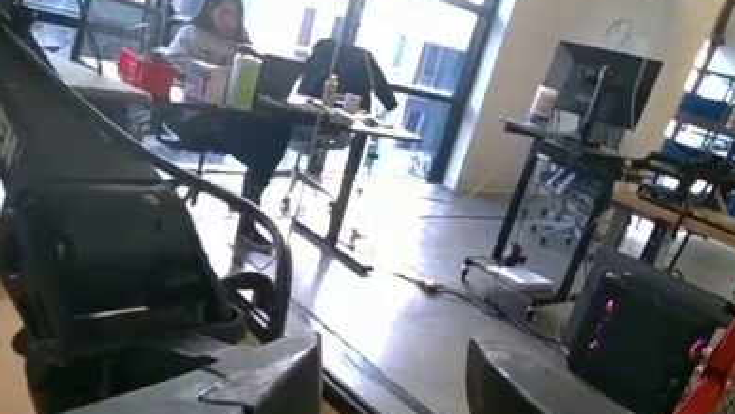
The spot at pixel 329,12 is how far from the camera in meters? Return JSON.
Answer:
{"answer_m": 4.28}
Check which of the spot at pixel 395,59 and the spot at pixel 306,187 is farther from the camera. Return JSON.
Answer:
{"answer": "spot at pixel 395,59"}
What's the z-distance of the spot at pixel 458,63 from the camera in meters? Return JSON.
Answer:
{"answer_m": 5.33}
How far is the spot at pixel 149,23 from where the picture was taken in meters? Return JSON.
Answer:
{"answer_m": 3.37}
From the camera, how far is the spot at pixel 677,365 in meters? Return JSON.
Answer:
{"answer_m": 2.68}
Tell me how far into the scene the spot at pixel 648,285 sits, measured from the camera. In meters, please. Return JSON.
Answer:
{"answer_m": 2.84}
